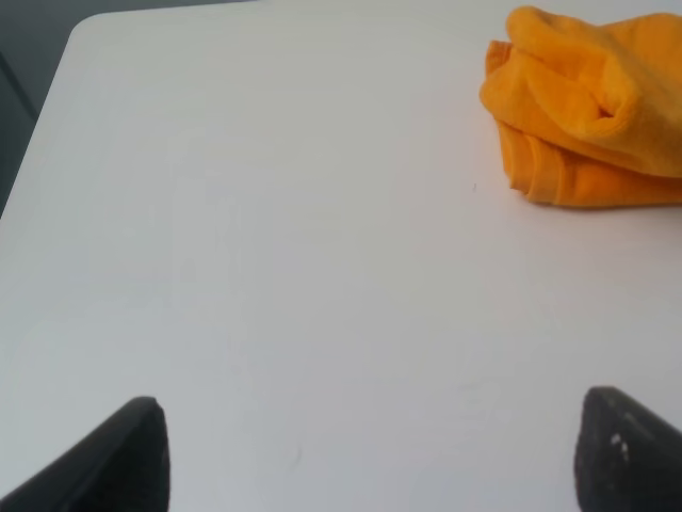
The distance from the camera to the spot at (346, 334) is 43.6 cm.
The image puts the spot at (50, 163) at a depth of 55.1 cm.
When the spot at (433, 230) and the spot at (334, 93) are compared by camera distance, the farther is the spot at (334, 93).
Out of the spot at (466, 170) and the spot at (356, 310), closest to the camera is the spot at (356, 310).
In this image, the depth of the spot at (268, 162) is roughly 53.5 cm.
